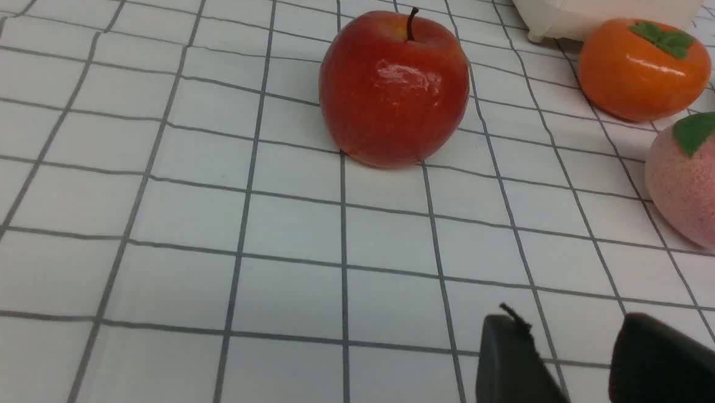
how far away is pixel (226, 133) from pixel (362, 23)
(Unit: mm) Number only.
91
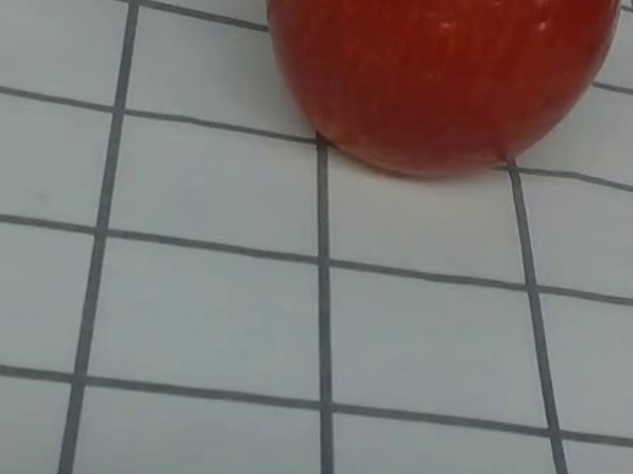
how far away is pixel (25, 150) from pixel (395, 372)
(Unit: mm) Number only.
93
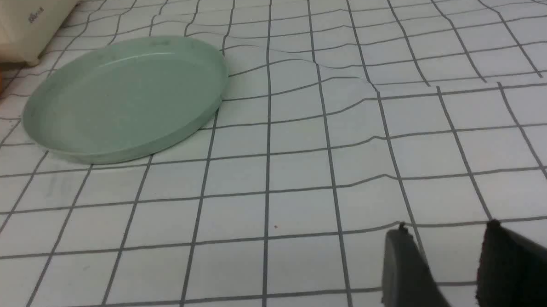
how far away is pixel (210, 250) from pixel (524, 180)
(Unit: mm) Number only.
211
